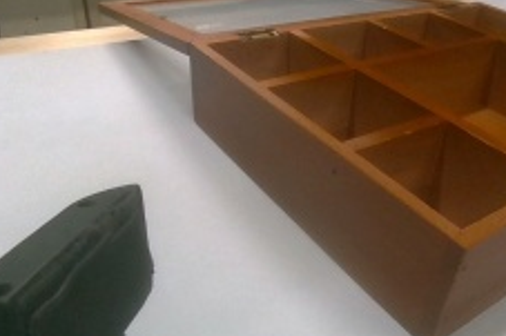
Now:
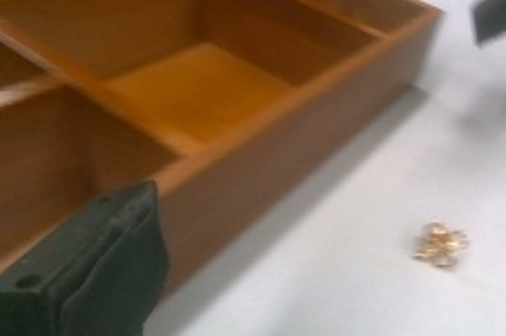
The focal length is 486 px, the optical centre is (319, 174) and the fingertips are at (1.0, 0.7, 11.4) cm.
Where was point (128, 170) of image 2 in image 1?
[479, 191]
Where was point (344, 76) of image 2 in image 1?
out of view
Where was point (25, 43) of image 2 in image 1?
[406, 92]
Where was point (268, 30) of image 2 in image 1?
out of view
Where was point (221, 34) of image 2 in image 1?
[504, 102]
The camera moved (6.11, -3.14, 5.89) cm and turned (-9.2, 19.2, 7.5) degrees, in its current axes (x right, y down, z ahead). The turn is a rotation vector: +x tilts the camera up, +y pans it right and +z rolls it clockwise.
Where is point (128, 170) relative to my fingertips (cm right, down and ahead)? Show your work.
In image 1: (479, 191)
Lens distortion: small
Corrected for the turn = (479, 191) rotated by (9.2, -19.2, -7.5) degrees = (307, 103)
Parallax in x = 307 - 128 = 179 px
Pixels from centre = 307 - 319 = -12 px
Depth = (focal length * move right - pixels from centre * move ahead) / parallax = (486 * 6.11 - (-12) * 5.89) / 179 = (2969.46 - (-70.68)) / 179 = 3040.14 / 179 = 17.0 cm
Right of the camera = (x - centre x) * depth / focal length = (128 - 319) * 17.0 / 486 = -6.7 cm
Down from the camera = (y - centre y) * depth / focal length = (170 - 174) * 17.0 / 486 = -0.1 cm
From the fingertips = (right, down, depth) - fingertips = (-6.7, -0.1, 17.0) - (1.0, 0.7, 11.4) = (-7.7, -0.8, 5.6) cm
Is that point where the fingertips would close? no
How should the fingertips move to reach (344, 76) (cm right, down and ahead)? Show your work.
In image 1: out of view, so can't triangulate
Depth: about 20.0 cm
Right of the camera = (x - centre x) * depth / focal length = (344 - 319) * 20.0 / 486 = 1.0 cm
Down from the camera = (y - centre y) * depth / focal length = (76 - 174) * 20.0 / 486 = -4.0 cm
From the fingertips = (right, down, depth) - fingertips = (1.0, -4.0, 20.0) - (1.0, 0.7, 11.4) = (0.0, -4.7, 8.6) cm
Is that point where the fingertips would close? no
